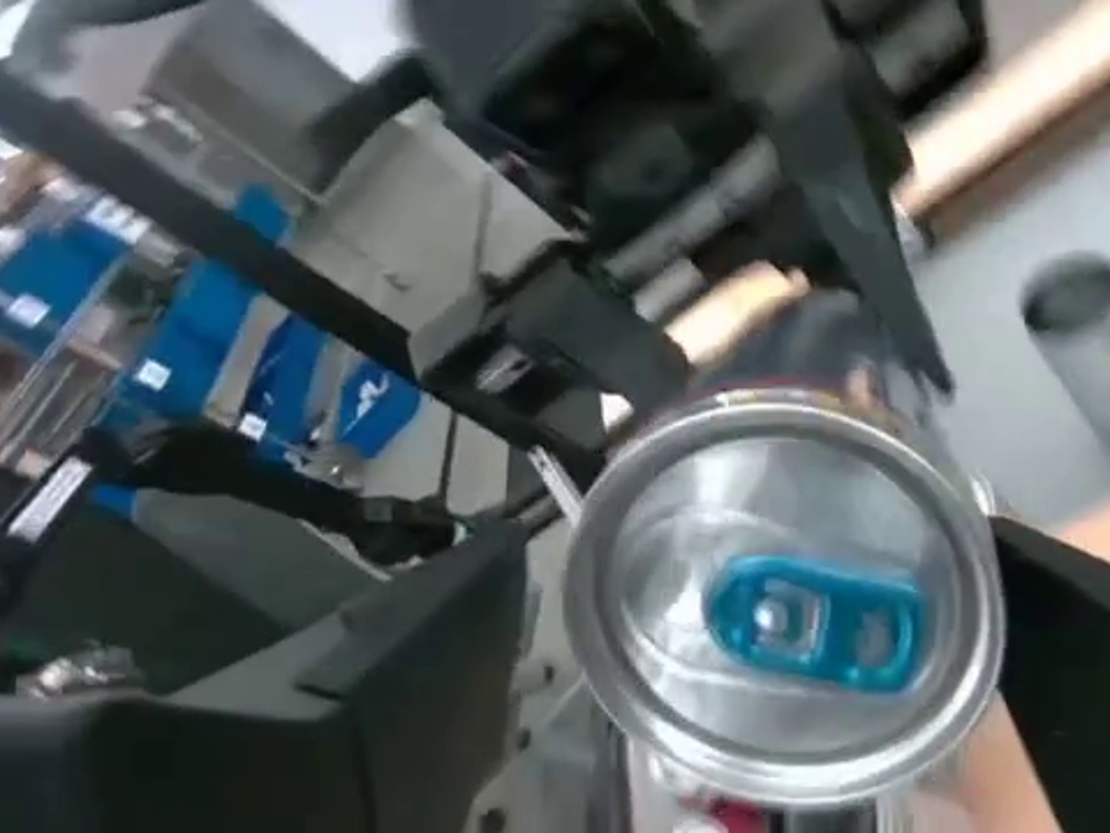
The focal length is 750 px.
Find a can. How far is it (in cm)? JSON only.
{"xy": [785, 598], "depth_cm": 8.7}
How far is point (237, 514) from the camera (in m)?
1.283
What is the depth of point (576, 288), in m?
0.210
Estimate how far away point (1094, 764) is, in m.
0.076
